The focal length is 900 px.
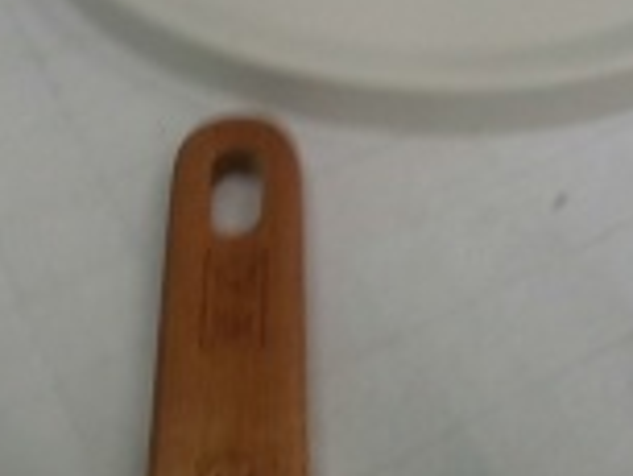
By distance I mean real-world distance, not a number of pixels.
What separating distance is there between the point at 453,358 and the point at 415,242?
0.025 m

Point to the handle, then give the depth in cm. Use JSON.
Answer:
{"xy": [229, 407], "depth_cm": 14.3}

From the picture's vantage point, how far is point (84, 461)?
0.142 meters

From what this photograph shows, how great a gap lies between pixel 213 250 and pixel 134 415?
0.109 ft

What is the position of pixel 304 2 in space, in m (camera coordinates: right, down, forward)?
(-0.003, -0.050, 0.193)

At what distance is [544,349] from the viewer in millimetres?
157

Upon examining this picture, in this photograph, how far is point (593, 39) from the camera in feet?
0.610

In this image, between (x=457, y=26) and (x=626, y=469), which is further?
(x=457, y=26)

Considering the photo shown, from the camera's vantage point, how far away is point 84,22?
0.673 ft

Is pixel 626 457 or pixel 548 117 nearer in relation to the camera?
pixel 626 457

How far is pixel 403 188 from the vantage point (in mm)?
178

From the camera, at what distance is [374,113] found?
7.26 inches

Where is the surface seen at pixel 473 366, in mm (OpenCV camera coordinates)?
(27, 22, 155)

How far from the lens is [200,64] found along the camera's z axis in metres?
0.189

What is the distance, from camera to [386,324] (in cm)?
15.9

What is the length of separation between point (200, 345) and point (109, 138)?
0.056m

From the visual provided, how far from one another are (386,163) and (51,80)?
0.075m
